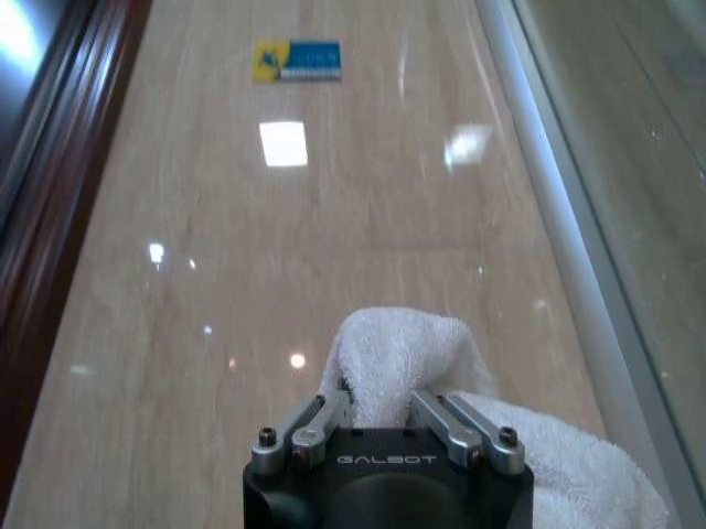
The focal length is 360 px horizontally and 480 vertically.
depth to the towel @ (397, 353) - 20.0 cm
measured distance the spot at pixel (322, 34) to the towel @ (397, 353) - 46.2 cm
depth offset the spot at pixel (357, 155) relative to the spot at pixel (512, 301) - 6.9 cm
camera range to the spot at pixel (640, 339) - 34.4 cm
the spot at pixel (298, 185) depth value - 42.2 cm
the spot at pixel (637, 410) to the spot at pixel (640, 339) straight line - 6.0 cm
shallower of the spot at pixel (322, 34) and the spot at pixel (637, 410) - The spot at pixel (637, 410)
